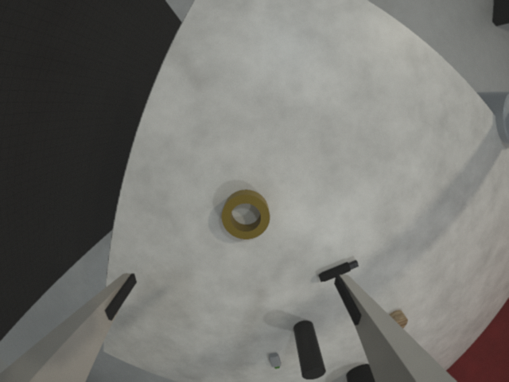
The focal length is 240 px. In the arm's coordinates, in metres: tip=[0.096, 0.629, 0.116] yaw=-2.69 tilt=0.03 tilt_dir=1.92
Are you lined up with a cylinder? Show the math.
Cylinder: at (308, 350)
Where the gripper would land: (242, 198)
Offset right in the picture ≈ 0.082 m
Offset up in the picture ≈ -0.198 m
Picture right, in the arm's axes = (cos(yaw), sin(yaw)) = (cos(-2.69), sin(-2.69)) = (-0.900, -0.436)
Picture up, in the arm's axes = (-sin(yaw), cos(yaw)) = (0.436, -0.900)
Move = offset right · picture right + offset up · picture up = 0.082 · (-0.900, -0.436) + (-0.198) · (0.436, -0.900) = (-0.160, 0.142) m
Goal = tip + move = (0.096, 0.629) + (-0.160, 0.142) = (-0.064, 0.771) m
Length of the move = √((-0.160)² + 0.142²) = 0.214 m
Lined up (within 0.02 m)? 0.214 ≥ 0.02, so no
